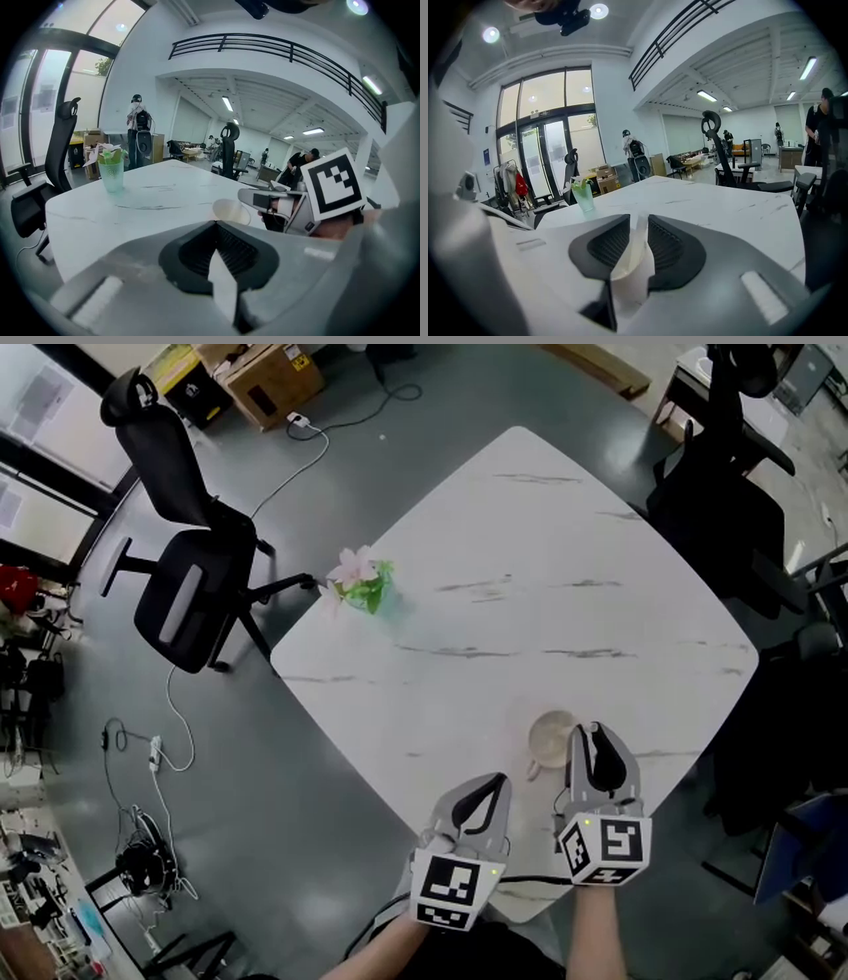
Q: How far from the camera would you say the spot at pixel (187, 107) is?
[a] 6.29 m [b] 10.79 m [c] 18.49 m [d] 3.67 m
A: [d] 3.67 m
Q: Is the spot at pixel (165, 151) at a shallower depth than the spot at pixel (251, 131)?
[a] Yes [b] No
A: [a] Yes
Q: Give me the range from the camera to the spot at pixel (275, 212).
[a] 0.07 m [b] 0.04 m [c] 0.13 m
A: [c] 0.13 m
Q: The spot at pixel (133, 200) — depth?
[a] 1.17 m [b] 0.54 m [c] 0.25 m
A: [c] 0.25 m
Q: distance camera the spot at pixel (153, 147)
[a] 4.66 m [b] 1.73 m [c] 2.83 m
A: [c] 2.83 m
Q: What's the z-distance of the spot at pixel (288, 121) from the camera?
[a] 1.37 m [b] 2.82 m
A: [b] 2.82 m
